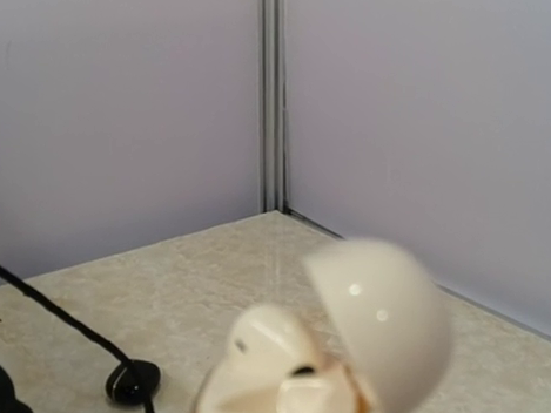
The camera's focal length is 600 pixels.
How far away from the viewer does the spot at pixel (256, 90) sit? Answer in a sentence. From the viewpoint of this photo, the spot at pixel (256, 90) is 97.5 centimeters away.
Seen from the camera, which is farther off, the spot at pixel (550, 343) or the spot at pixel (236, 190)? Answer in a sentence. Seen from the camera, of the spot at pixel (550, 343) and the spot at pixel (236, 190) the further one is the spot at pixel (236, 190).
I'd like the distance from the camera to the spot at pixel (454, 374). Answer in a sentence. Measured from the camera, the spot at pixel (454, 374) is 57.6 centimeters away.
